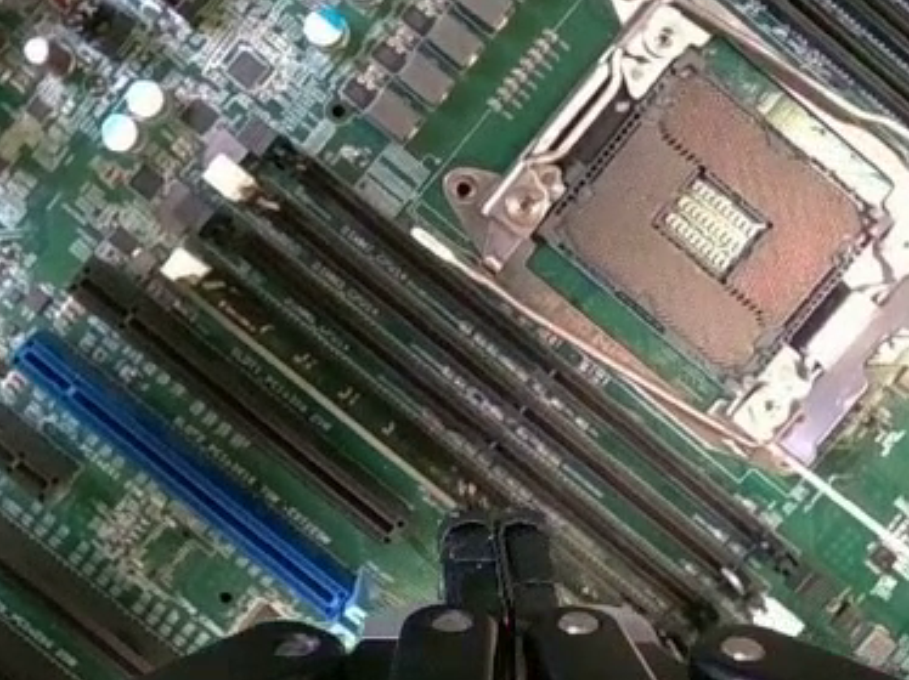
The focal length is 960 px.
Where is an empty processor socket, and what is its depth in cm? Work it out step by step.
Location: (715, 210)
Opposite edges: (608, 141), (815, 306)
Size in pixels = √((815 - 608)² + (306 - 141)²) = 265 px
Actual size ≈ 5.8 cm
Depth = focal length × actual size / size in pixels = 960 × 5.8 / 265 = 21.0 cm
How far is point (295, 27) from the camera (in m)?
0.210
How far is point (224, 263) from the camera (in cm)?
21.0
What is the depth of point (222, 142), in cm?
20.5
